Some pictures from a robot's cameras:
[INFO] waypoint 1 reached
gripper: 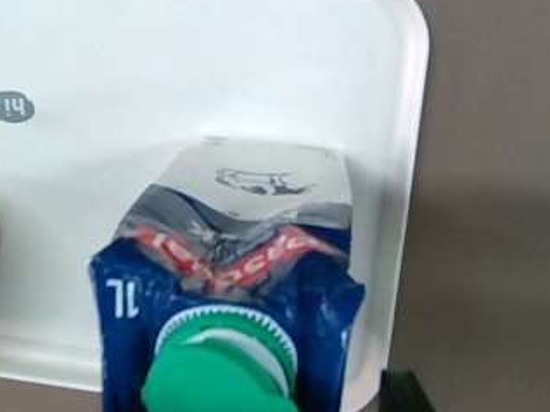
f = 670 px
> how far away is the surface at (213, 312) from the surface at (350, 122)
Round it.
7 inches
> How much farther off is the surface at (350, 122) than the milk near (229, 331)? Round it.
7 inches
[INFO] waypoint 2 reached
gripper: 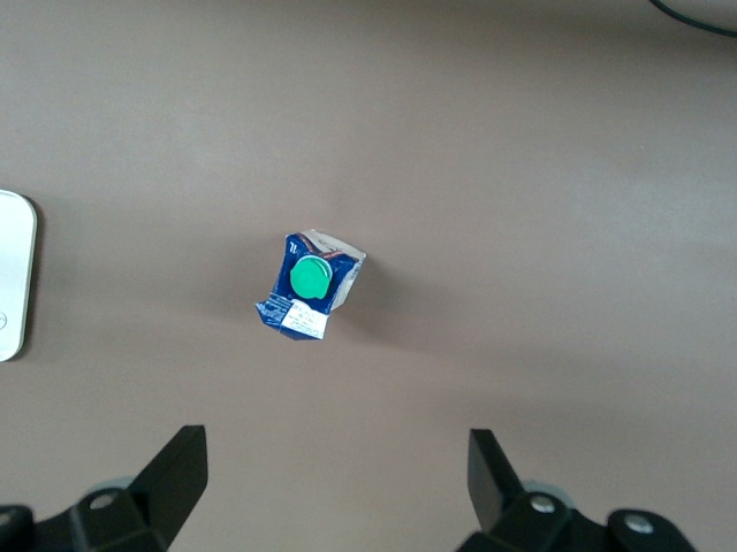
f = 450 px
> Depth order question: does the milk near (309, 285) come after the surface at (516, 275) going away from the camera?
No
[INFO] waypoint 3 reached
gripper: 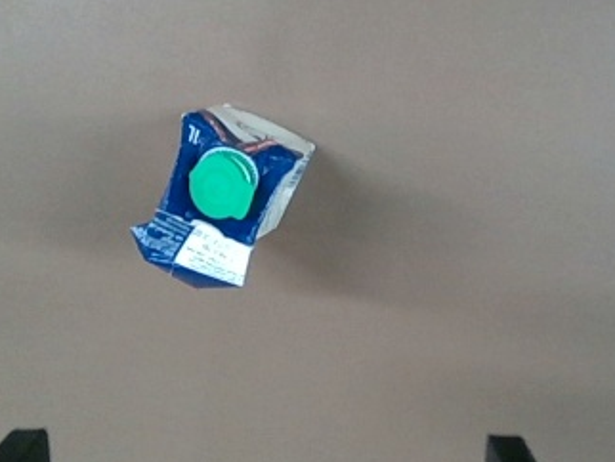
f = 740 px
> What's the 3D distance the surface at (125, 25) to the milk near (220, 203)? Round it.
10 inches
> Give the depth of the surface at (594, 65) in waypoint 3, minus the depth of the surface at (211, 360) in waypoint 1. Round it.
15 inches
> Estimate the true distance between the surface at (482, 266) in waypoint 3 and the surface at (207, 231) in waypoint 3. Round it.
10 inches
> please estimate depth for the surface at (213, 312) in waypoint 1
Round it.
6 inches
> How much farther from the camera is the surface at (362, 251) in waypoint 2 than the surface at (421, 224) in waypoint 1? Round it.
9 inches
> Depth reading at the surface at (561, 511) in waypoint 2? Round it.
4 inches
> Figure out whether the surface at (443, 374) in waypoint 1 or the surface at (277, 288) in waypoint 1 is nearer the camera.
The surface at (277, 288) in waypoint 1
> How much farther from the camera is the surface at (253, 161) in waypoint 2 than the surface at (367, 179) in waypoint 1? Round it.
9 inches
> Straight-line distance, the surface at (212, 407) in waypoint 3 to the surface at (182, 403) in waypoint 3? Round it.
1 inch
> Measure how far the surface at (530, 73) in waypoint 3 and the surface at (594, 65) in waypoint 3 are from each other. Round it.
2 inches
